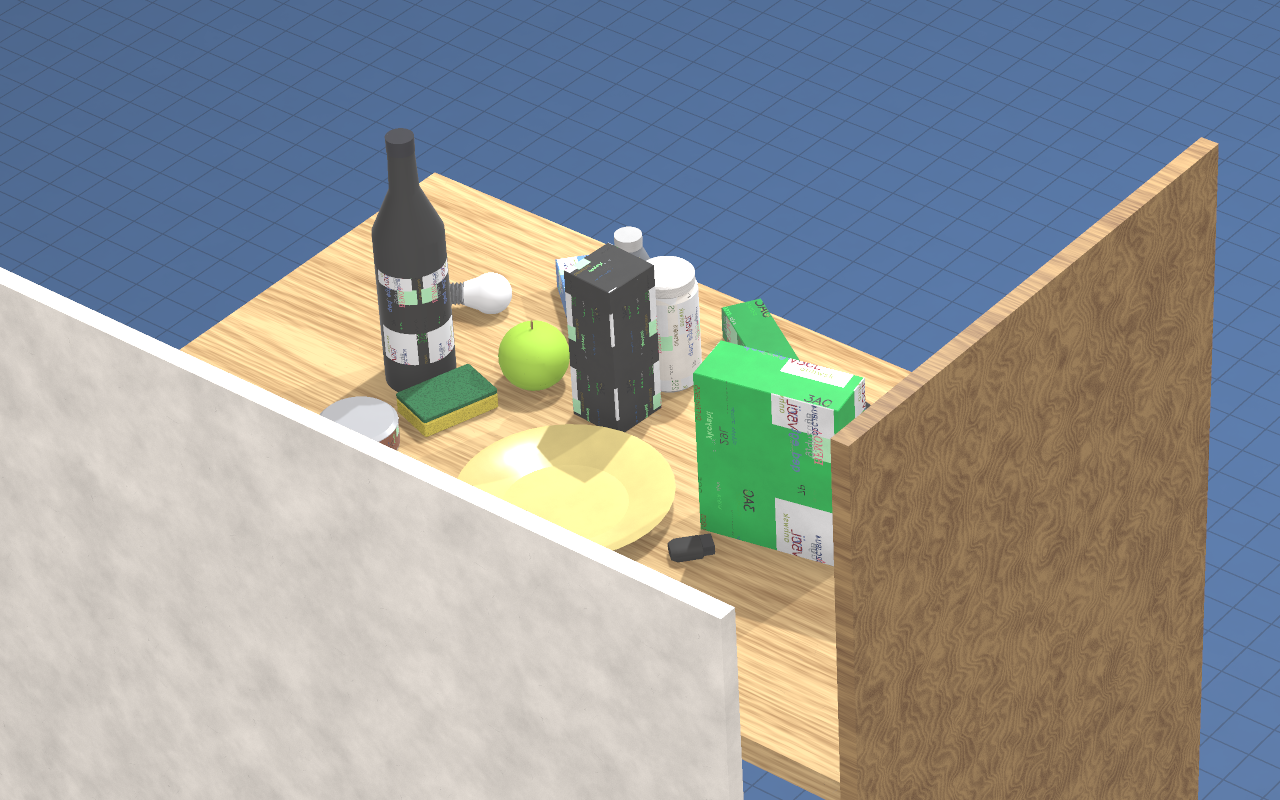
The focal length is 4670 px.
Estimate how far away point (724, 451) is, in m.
4.625
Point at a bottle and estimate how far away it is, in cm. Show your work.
Pixel: (411, 274)
Edge pixels: (374, 262), (446, 255)
Apparent size = sqrt((446 - 374)^2 + (262 - 255)^2) = 72 px
True size ≈ 7.5 cm
Distance = focal length * true size / apparent size = 4670 * 7.5 / 72 = 486.5 cm
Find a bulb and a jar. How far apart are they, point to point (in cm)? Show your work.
Bulb: at (483, 293), depth ≈ 499.4 cm
Jar: at (677, 322), depth ≈ 483.4 cm
Offset in the image plane ≈ 20.9 cm
Depth offset = 499.4 - 483.4 = 16.0 cm
Straight-line distance = sqrt(offset in the image plane^2 + depth offset^2) = sqrt(20.9^2 + 16.0^2) = 26.3 cm
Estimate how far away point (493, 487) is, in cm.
476.0
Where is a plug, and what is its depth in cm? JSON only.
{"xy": [691, 547], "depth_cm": 465.2}
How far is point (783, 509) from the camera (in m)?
4.631
